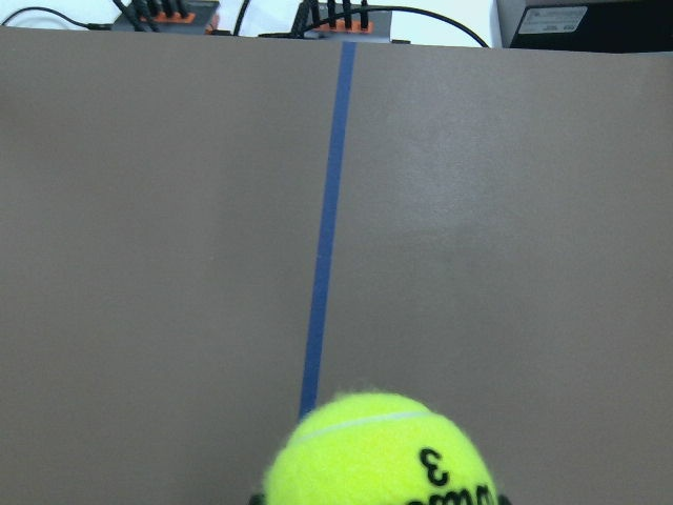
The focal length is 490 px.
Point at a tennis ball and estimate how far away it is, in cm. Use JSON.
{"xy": [370, 447], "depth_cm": 13.1}
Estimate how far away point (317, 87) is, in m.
0.371
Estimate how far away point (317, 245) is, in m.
0.340
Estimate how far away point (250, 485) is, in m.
0.304
